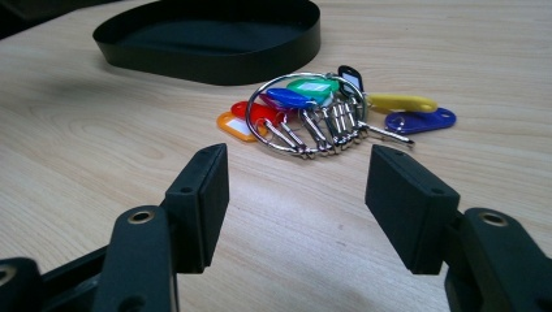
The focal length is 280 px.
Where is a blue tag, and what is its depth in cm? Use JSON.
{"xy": [405, 122], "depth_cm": 18.7}
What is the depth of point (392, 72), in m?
0.24
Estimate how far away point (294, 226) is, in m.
0.15
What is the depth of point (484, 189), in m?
0.15
